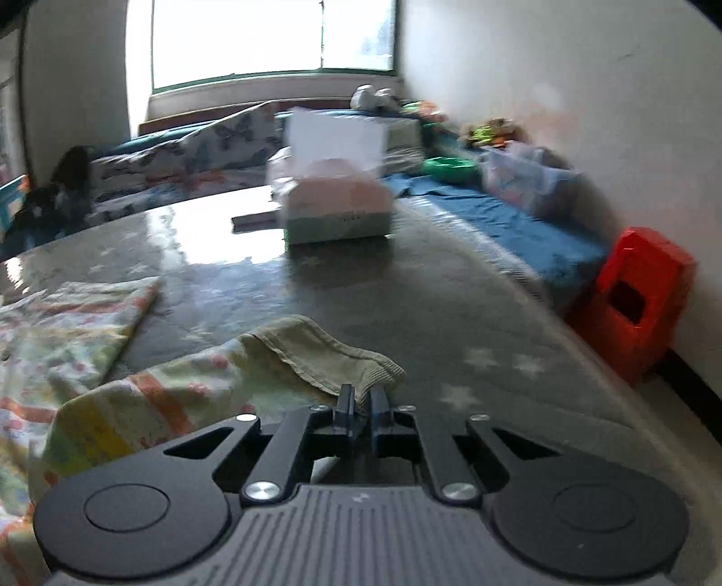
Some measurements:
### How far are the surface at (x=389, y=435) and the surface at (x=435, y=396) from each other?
~101 millimeters

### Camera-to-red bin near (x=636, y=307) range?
~866 millimeters

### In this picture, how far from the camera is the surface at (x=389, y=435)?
~91 millimeters

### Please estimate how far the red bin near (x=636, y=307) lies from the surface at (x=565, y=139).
~923 millimeters

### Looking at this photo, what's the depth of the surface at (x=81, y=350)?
~182 millimeters

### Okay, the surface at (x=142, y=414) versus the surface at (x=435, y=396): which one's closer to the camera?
The surface at (x=142, y=414)

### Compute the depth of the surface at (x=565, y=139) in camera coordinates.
~1255 millimeters

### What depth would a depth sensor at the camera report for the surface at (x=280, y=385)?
~165 millimeters

